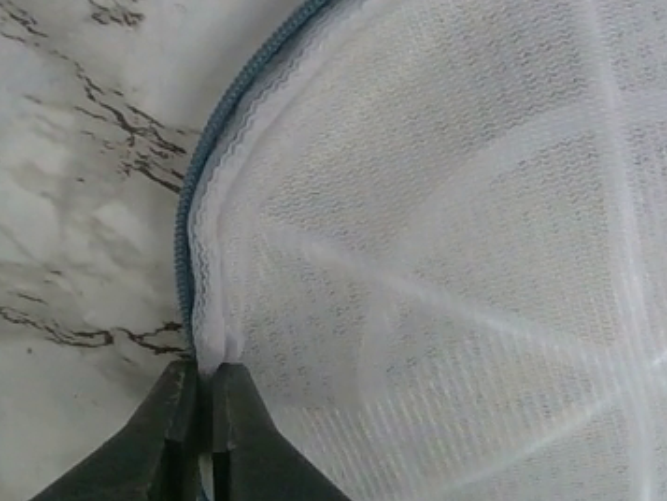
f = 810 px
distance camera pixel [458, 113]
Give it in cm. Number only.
14.5

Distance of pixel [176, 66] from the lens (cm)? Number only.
13.4

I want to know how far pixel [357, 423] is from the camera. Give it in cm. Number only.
15.5

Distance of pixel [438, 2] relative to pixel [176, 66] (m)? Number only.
0.045

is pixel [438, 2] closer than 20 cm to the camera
yes

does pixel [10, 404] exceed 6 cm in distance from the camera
yes

